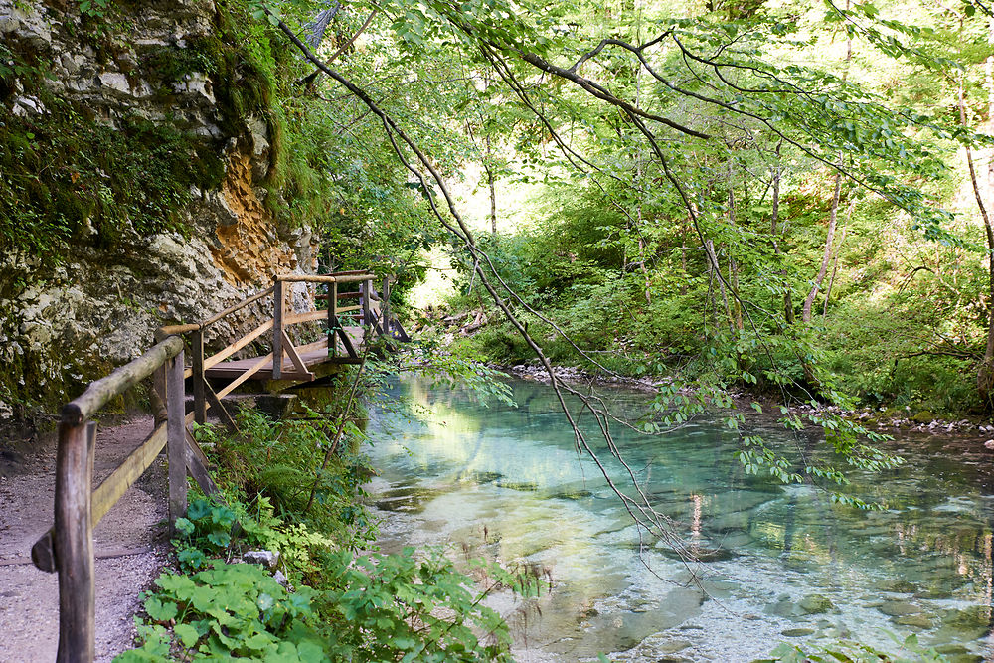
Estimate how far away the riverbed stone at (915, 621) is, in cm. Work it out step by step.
Edge pixels: (893, 619), (933, 625)
Actual size: about 32.4 cm
Size in pixels = sqrt((933 - 893)^2 + (625 - 619)^2) = 40 px
Focal length: about 680 px
Distance from the camera = focal length * actual size / size in pixels = 680 * 32.4 / 40 = 550.8 cm
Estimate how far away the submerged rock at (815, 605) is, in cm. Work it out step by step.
Edge pixels: (797, 606), (831, 602)
Actual size: about 28.8 cm
Size in pixels = sqrt((831 - 797)^2 + (606 - 602)^2) = 34 px
Distance from the camera = focal length * actual size / size in pixels = 680 * 28.8 / 34 = 576.0 cm
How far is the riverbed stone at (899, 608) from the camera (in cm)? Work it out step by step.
Edge pixels: (878, 608), (919, 608)
Actual size: about 34.8 cm
Size in pixels = 919 - 878 = 41 px
Distance from the camera = focal length * actual size / size in pixels = 680 * 34.8 / 41 = 577.2 cm
